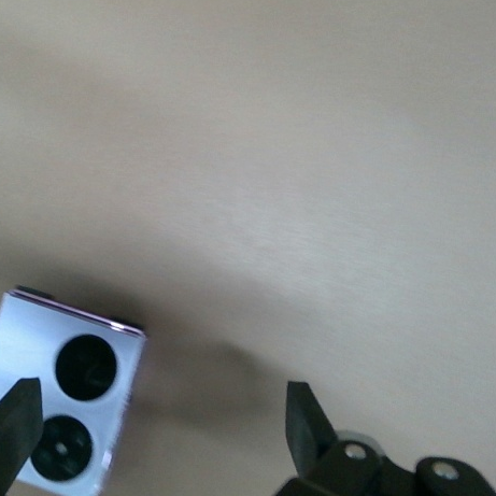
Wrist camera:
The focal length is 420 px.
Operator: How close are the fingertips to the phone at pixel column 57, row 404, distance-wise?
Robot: 0.061 metres
